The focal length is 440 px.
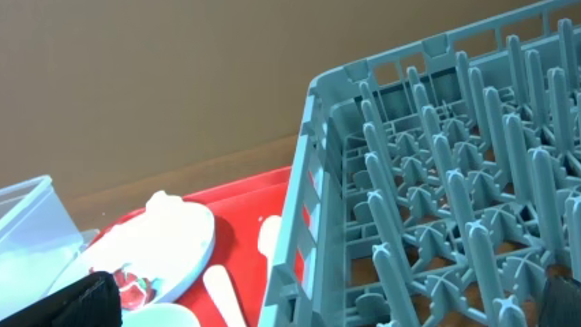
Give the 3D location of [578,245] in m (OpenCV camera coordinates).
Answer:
(0.154, 0.044, 0.225)

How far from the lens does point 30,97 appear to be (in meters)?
0.685

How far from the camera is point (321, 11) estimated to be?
1.846 feet

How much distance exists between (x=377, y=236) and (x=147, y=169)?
0.468 m

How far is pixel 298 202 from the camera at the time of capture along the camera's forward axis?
303 millimetres

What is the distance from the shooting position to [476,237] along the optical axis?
0.234m

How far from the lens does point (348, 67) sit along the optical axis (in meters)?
0.512

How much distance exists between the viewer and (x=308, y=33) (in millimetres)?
580

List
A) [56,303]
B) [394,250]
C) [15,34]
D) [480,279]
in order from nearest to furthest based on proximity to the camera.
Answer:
1. [56,303]
2. [480,279]
3. [394,250]
4. [15,34]

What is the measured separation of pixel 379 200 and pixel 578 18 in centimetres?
36.0

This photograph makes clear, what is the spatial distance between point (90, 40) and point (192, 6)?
0.158 meters

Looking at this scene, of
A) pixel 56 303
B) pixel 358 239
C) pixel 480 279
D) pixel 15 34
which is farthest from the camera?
pixel 15 34

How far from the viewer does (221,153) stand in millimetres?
693

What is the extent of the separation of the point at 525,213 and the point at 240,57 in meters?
0.418

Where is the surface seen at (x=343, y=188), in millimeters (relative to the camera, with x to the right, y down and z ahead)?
(54, 25, 445)

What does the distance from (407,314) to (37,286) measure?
435 mm

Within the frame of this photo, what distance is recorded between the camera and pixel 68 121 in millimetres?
700

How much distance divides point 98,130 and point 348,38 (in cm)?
40.5

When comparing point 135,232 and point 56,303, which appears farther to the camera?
point 135,232

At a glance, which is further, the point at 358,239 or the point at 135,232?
the point at 135,232

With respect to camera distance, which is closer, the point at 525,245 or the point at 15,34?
the point at 525,245

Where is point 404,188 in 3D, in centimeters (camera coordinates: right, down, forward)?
(10.8, 2.4, 41.1)

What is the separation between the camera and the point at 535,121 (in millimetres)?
408
